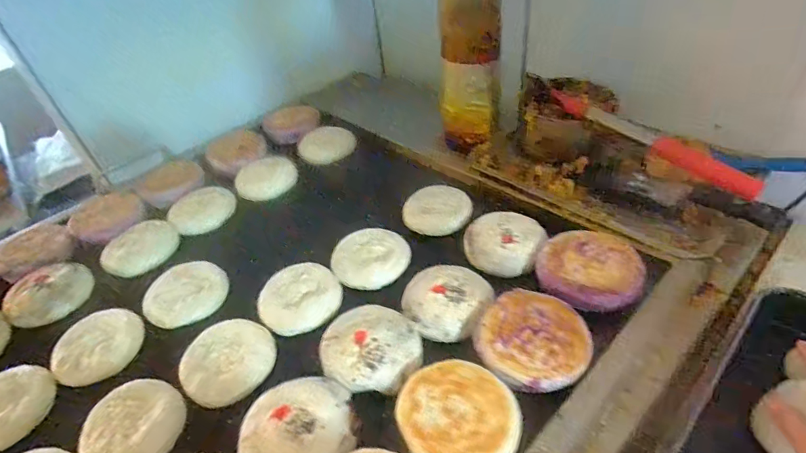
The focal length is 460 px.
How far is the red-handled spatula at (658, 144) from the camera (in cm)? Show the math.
Endpoints: (553, 90), (760, 193)
Actual span ≈ 32.4 cm
Apparent span = sqrt((760 - 553)^2 + (193 - 90)^2) = 231 px
Depth = focal length * actual span / apparent span = 460 * 32.4 / 231 = 64.5 cm
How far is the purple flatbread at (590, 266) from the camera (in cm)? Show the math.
Endpoints: (535, 271), (646, 271)
Actual span ≈ 12.5 cm
Apparent span = 646 - 535 = 111 px
Depth = focal length * actual span / apparent span = 460 * 12.5 / 111 = 51.8 cm
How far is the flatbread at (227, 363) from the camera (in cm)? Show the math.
Endpoints: (189, 397), (265, 327)
Actual span ≈ 11.3 cm
Apparent span = sqrt((265 - 189)^2 + (397 - 327)^2) = 103 px
Depth = focal length * actual span / apparent span = 460 * 11.3 / 103 = 50.5 cm
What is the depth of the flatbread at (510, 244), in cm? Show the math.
Endpoints: (463, 238), (547, 238)
Actual span ≈ 10.3 cm
Apparent span = 547 - 463 = 84 px
Depth = focal length * actual span / apparent span = 460 * 10.3 / 84 = 56.4 cm
